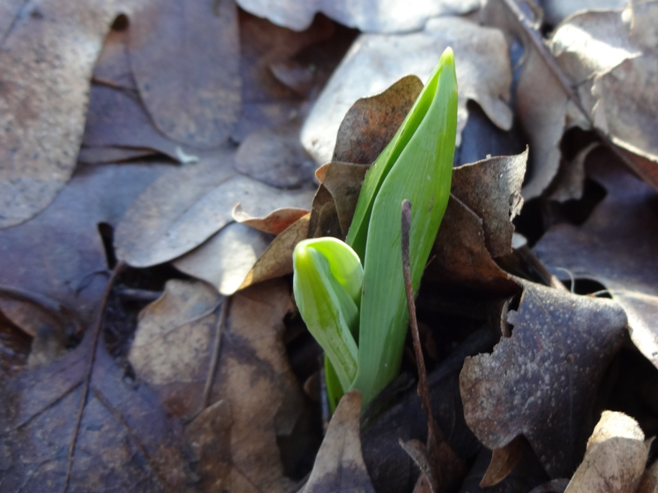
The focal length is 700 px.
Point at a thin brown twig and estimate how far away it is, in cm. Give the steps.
Position in the image: (414, 323)
Endpoints: (403, 200), (430, 445)
Size in pixels = √((430 − 403)² + (445 − 200)²) = 246 px
True size ≈ 4.3 cm
Distance = focal length × true size / size in pixels = 700 × 4.3 / 246 = 12.2 cm
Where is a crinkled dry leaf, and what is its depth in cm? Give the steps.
Position in the image: (417, 60)
Endpoints: (315, 104), (506, 51)
Size in pixels = √((506 − 315)² + (104 − 51)²) = 198 px
True size ≈ 5.2 cm
Distance = focal length × true size / size in pixels = 700 × 5.2 / 198 = 18.4 cm
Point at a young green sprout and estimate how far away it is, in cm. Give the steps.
Position in the image: (380, 250)
Endpoints: (332, 406), (450, 51)
Size in pixels = √((450 − 332)² + (406 − 51)²) = 374 px
True size ≈ 6.5 cm
Distance = focal length × true size / size in pixels = 700 × 6.5 / 374 = 12.2 cm
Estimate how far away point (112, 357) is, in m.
0.152
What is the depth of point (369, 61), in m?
0.186
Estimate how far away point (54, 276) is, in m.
0.156
